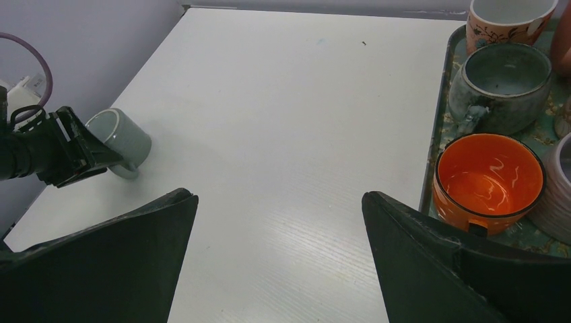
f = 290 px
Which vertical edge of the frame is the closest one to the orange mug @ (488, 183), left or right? right
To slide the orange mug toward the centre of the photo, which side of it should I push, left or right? right
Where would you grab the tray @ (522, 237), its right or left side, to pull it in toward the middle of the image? left
